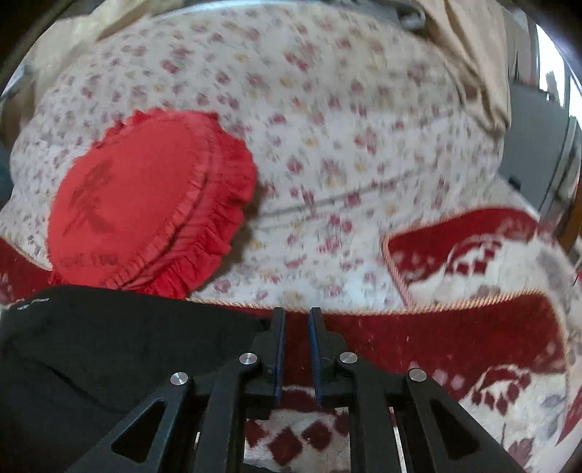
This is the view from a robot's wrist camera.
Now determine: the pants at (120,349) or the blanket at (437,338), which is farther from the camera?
The blanket
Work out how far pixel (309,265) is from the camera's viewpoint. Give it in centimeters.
Around 36.7 cm
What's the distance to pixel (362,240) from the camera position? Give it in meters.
Around 0.401 m
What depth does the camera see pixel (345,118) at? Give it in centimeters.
Around 38.3 cm
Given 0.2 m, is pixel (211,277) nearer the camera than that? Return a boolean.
False
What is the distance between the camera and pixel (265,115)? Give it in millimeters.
Around 356 mm
